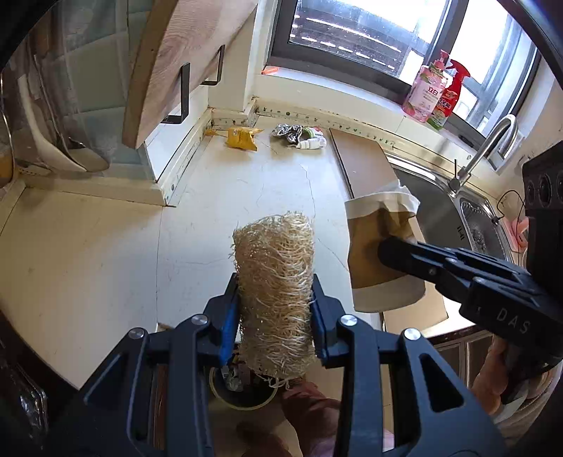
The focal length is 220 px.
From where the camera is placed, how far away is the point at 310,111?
23.42 inches

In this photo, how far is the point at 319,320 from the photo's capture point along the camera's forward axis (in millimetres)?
82

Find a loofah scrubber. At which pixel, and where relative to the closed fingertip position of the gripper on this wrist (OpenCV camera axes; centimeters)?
(274, 281), offset (-0.1, -0.9, -3.7)

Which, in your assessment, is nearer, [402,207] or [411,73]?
[402,207]

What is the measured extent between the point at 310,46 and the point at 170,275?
79.3cm

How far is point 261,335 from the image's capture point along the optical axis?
93 mm

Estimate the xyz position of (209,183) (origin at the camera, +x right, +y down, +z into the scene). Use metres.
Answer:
(-0.134, -0.077, 0.406)

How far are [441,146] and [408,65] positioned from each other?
1.127 ft

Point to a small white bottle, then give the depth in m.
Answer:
[311, 143], 0.518 m

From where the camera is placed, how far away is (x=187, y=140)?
0.402 metres

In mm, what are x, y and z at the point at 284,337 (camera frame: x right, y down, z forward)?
(3, 53, 90)

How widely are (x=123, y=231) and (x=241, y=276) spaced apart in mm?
334

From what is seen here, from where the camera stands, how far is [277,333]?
91mm

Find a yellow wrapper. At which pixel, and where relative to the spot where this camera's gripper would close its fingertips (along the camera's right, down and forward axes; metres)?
(243, 139), offset (-0.079, -0.224, 0.336)

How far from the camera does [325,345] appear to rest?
7.0 cm

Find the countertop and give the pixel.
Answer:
[88,253]

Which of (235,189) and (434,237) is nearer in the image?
(235,189)

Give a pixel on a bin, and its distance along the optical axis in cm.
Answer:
[243,390], 74.9 cm

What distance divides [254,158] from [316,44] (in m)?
0.517

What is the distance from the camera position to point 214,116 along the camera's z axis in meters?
0.515

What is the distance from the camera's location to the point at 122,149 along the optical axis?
274mm

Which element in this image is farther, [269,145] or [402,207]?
[269,145]
